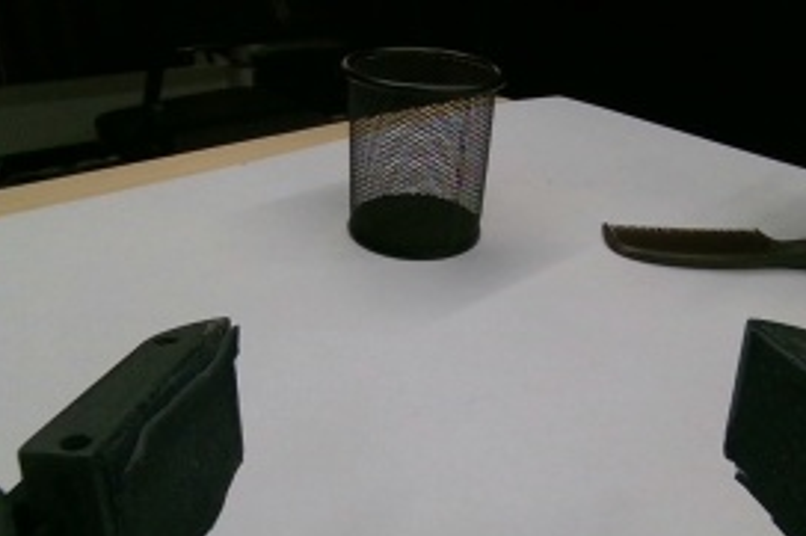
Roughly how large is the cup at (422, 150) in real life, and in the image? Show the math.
Real size ≈ 12.8 cm
Edges: (422, 48), (422, 259)
Size in pixels = 259 - 48 = 211 px
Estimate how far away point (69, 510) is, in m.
0.068
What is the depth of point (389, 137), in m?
0.338
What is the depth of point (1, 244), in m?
0.358
